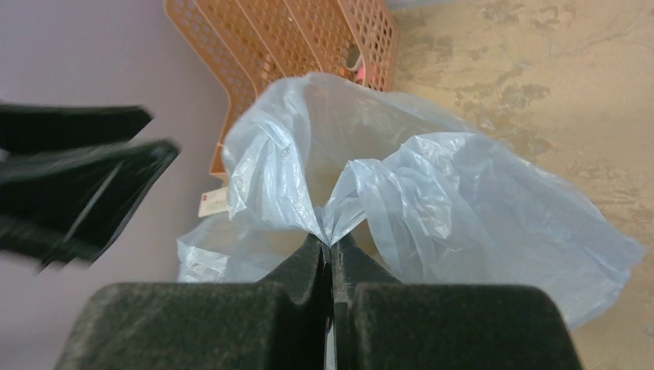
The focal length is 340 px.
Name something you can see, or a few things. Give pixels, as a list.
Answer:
- bag [401, 193]

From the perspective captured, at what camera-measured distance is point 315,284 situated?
0.258ft

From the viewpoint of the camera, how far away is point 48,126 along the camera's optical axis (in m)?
0.218

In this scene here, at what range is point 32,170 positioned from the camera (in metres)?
0.165

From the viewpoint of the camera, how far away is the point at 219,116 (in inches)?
30.42

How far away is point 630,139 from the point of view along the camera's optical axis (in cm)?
38.6

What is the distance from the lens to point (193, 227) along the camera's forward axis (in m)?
0.769

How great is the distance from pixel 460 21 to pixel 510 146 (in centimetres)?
25.7

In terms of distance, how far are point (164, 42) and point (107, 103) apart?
6.43 inches

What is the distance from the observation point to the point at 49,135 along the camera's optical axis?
220 millimetres

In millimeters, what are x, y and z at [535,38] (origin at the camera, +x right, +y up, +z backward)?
(298, 225, -488)

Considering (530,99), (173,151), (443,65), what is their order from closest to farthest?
(173,151)
(530,99)
(443,65)

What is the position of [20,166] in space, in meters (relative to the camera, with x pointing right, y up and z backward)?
(-0.154, 0.012, -0.162)

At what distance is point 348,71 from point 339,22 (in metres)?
0.088

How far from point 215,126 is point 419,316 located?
803 millimetres

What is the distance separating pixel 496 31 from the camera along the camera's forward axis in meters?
0.526

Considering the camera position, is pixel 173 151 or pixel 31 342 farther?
pixel 31 342

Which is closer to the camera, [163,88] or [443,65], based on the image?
[443,65]
